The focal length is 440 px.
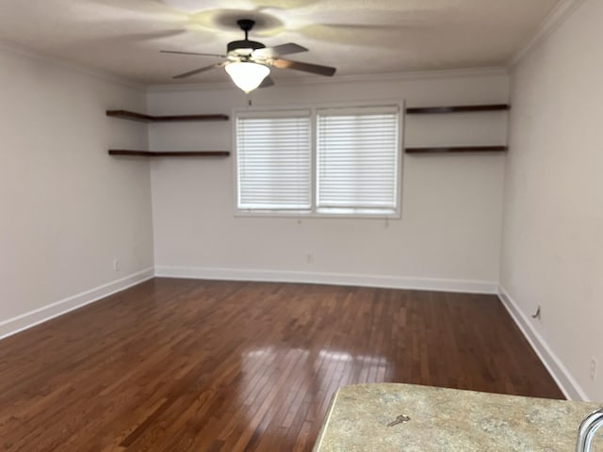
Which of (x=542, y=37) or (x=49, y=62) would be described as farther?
(x=49, y=62)

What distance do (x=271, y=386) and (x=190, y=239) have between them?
134 inches

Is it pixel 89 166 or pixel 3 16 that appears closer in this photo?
pixel 3 16

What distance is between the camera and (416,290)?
5293 mm

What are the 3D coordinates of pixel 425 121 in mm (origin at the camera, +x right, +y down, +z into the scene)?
(1441, -1211, 5121)

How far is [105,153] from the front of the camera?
5.06 meters

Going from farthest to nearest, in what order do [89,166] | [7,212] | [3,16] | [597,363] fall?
[89,166] > [7,212] > [3,16] > [597,363]

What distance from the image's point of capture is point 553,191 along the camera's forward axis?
10.4 feet

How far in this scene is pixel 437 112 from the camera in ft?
16.3

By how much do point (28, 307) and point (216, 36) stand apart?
299 centimetres

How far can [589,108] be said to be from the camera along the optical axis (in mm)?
2574

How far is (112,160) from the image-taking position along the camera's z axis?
5.18 metres

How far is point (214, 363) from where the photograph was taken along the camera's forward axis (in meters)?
3.31

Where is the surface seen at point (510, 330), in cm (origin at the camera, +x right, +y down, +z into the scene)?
(189, 94, 399)

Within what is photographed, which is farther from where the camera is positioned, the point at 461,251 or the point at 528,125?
the point at 461,251

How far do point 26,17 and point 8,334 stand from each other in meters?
2.61

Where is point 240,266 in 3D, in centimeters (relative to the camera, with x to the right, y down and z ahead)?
(-81, 55, 586)

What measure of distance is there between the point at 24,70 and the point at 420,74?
4008mm

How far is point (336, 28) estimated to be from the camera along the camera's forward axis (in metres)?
3.42

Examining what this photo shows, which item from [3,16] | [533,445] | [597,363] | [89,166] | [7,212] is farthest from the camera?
[89,166]

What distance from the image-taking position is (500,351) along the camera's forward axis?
351 centimetres

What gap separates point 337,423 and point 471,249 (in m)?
4.57

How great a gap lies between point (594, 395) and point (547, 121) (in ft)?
6.56
